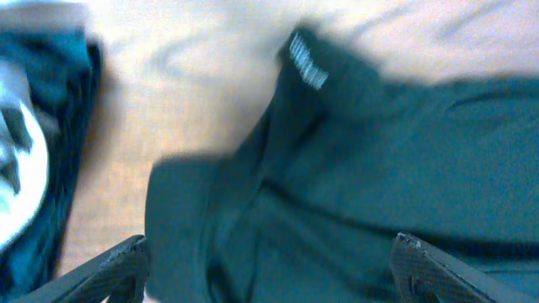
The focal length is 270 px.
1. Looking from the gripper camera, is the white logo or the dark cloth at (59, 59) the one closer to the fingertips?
white logo
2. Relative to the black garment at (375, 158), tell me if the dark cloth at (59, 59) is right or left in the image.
left
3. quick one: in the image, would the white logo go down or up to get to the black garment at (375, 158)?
down
